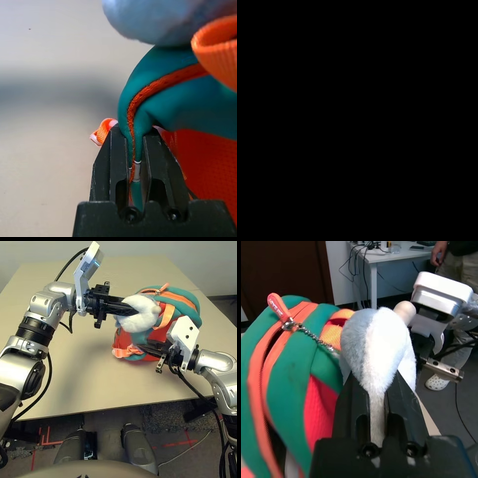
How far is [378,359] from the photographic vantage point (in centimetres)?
10.0

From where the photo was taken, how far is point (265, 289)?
2.023m

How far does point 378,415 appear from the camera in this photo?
0.294 ft

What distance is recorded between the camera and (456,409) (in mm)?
1362

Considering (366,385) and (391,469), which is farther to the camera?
(366,385)

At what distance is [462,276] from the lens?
0.938 meters

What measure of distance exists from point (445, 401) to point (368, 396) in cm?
148.8

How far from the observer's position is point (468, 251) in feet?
2.836

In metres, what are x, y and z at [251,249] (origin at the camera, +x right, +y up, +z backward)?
(-0.998, 1.017, -1.771)

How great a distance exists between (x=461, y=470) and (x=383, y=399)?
0.041m

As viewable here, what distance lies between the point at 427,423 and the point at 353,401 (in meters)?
0.315

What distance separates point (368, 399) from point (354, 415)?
0.040 feet

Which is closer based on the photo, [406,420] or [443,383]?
[406,420]

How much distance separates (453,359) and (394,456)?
1449mm

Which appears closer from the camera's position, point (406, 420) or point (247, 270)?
point (406, 420)

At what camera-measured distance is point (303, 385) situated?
0.485 ft

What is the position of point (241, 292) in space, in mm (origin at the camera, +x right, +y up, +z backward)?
(-1209, 687, -1972)

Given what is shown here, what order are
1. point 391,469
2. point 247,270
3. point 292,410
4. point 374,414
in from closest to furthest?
point 391,469 < point 374,414 < point 292,410 < point 247,270

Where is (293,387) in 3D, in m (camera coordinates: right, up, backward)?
(-0.051, -0.021, -0.147)

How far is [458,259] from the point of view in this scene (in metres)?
0.932

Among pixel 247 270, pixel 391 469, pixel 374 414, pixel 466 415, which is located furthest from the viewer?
pixel 247 270

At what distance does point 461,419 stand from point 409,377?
4.607 ft

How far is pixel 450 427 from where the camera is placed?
49.99 inches
